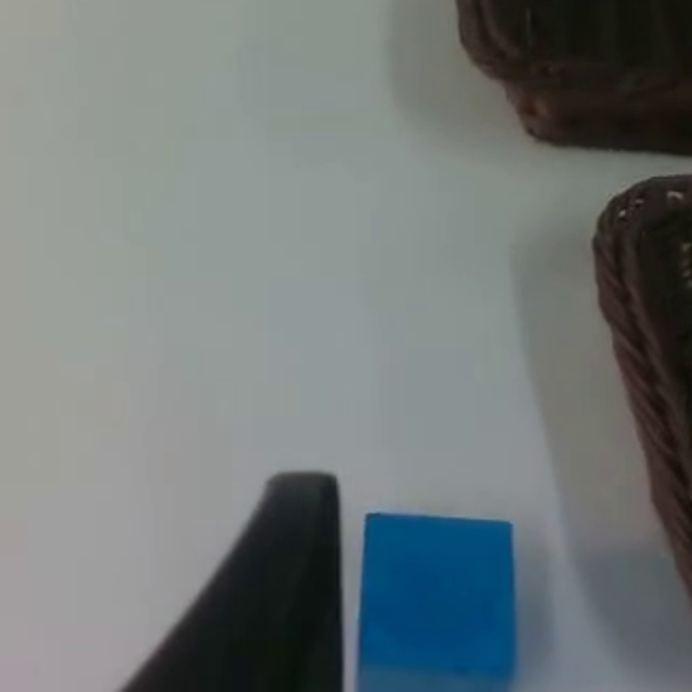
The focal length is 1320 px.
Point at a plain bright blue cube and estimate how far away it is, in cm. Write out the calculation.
Pixel: (436, 572)
Edges: (363, 593), (514, 602)
Apparent size = √((514 - 363)² + (602 - 593)²) = 151 px
True size ≈ 4.8 cm
Distance from the camera = focal length · true size / apparent size = 1320 · 4.8 / 151 = 42.0 cm
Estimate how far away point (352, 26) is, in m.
0.64
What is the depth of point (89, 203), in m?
0.57
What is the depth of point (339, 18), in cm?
63.9
